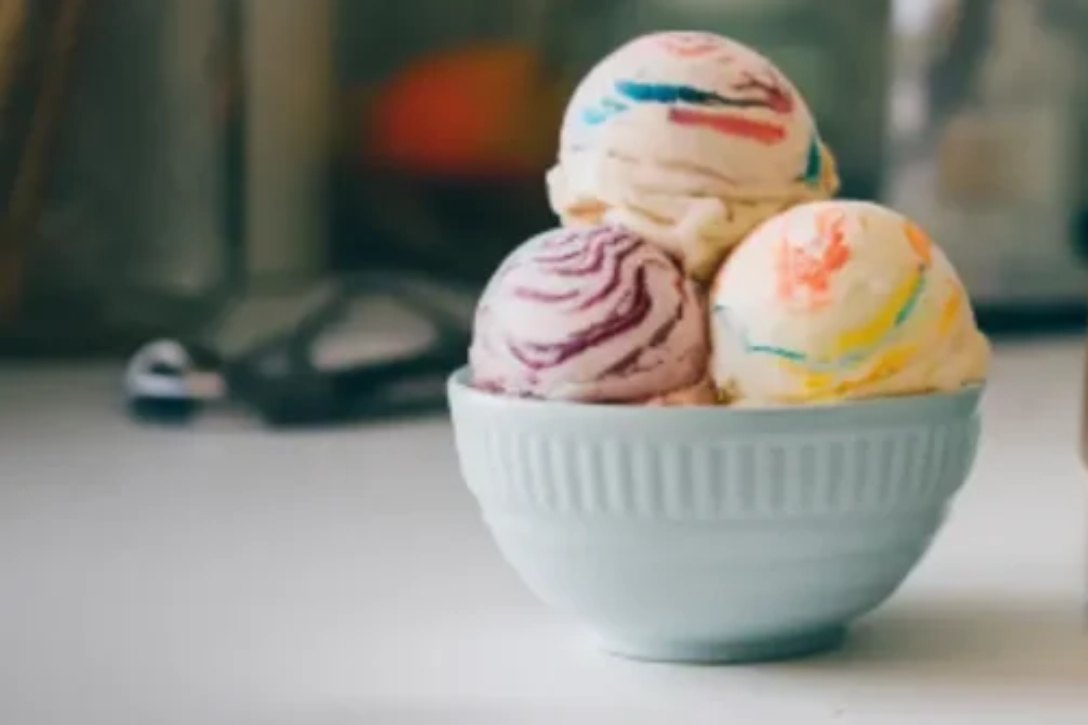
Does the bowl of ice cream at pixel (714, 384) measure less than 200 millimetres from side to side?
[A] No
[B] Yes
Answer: [B] Yes
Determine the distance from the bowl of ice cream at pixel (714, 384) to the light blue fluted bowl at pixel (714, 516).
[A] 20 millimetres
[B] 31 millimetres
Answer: [B] 31 millimetres
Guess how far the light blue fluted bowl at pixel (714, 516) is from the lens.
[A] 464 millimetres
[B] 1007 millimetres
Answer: [B] 1007 millimetres
